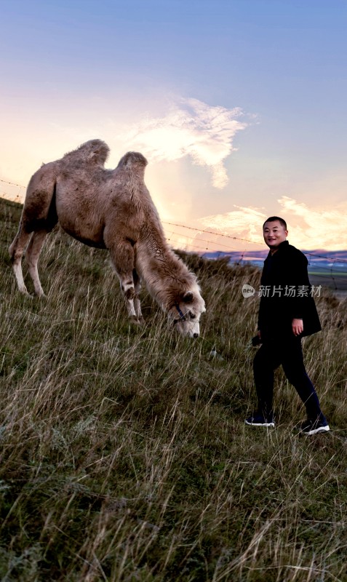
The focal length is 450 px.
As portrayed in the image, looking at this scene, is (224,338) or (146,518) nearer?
(146,518)

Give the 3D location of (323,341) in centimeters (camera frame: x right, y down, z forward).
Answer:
(302, 102, 905)

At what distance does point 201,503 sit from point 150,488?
37cm

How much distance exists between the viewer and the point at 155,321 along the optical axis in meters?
7.83

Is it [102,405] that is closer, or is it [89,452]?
[89,452]

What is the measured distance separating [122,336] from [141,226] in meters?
2.05

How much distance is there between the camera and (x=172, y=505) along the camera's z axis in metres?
2.64

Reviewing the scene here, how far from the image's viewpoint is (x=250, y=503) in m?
3.01

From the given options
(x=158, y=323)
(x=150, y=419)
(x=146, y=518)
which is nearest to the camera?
(x=146, y=518)

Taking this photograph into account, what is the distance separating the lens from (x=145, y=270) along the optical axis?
24.1 feet

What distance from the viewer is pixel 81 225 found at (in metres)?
7.77

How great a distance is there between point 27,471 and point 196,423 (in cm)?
178

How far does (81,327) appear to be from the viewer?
5598mm

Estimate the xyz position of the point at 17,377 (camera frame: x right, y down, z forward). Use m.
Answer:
(-1.38, 0.77, 3.97)

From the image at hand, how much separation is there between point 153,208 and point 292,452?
482 cm

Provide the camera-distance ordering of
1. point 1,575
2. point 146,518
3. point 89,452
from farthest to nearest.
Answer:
point 89,452 → point 146,518 → point 1,575

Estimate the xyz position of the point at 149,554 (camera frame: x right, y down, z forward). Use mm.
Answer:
(-116, 1280, 2180)

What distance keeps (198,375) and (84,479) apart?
9.55 ft

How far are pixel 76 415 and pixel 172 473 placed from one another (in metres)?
0.92

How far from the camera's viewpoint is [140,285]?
7934 mm

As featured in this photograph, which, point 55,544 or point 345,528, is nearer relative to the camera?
point 55,544

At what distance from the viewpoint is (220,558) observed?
2170 mm

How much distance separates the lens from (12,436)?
2699 mm
